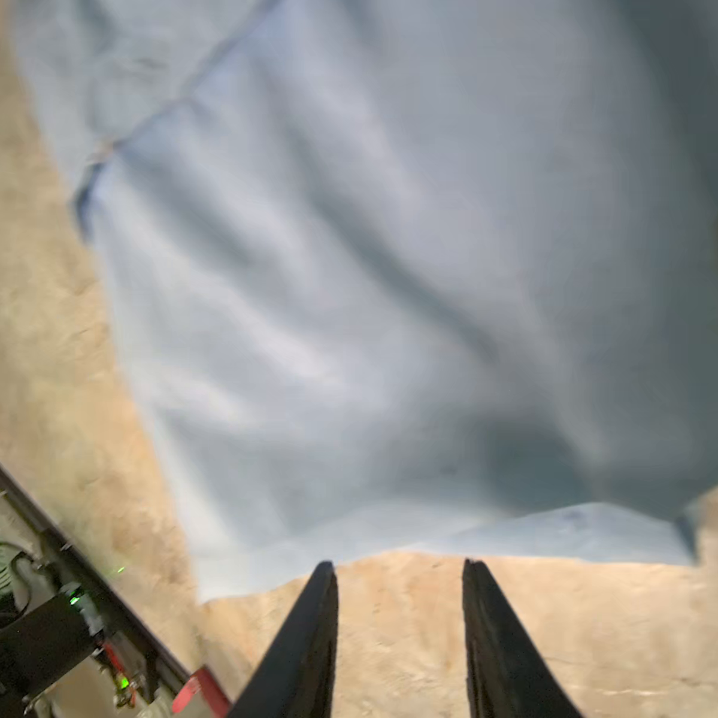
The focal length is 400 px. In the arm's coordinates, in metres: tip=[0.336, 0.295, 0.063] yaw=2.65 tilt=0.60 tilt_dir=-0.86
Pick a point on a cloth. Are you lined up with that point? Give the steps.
Cloth: pixel (399, 227)
Spot straight below the gripper: (477, 471)
Offset right in the picture ≈ -0.016 m
Offset up in the picture ≈ 0.076 m
Picture right, in the arm's axes = (cos(yaw), sin(yaw)) = (cos(2.65), sin(2.65)) = (-0.882, 0.472)
Picture up, in the arm's axes = (-sin(yaw), cos(yaw)) = (-0.472, -0.882)
Move = offset right × picture right + offset up × picture up = -0.016 × (-0.882, 0.472) + 0.076 × (-0.472, -0.882) = (-0.022, -0.075) m
Goal = tip + move = (0.336, 0.295) + (-0.022, -0.075) = (0.314, 0.220) m
Distance to move = √((-0.022)² + (-0.075)²) = 0.078 m
Lined up (within 0.02 m)? 0.078 ≥ 0.02, so no
